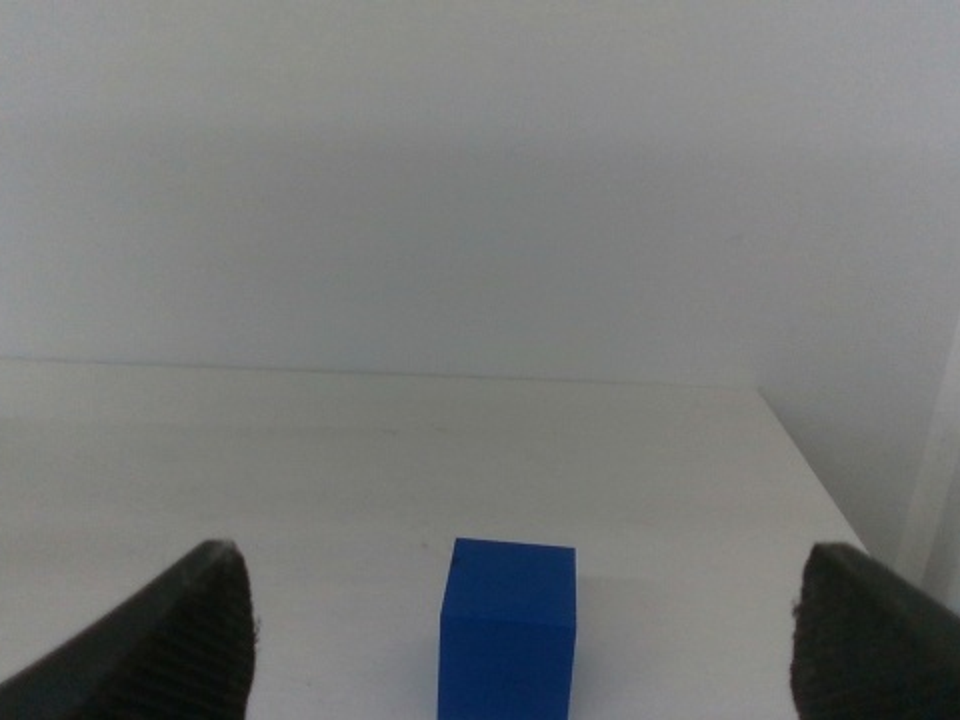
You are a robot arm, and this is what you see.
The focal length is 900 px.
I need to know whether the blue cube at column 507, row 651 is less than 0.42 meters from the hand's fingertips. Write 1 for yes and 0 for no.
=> 1
